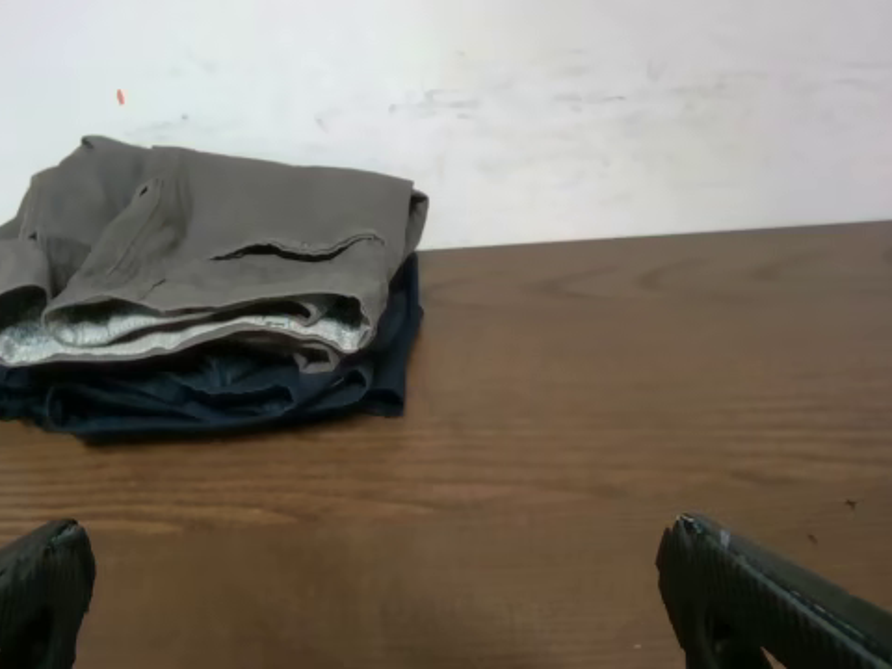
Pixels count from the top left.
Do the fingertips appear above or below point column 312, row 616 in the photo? Above.
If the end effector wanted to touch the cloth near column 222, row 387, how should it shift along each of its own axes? Left 8.9 cm / down 10.7 cm / forward 22.6 cm.
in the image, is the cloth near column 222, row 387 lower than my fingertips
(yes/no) No.
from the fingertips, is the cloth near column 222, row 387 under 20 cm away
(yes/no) No.
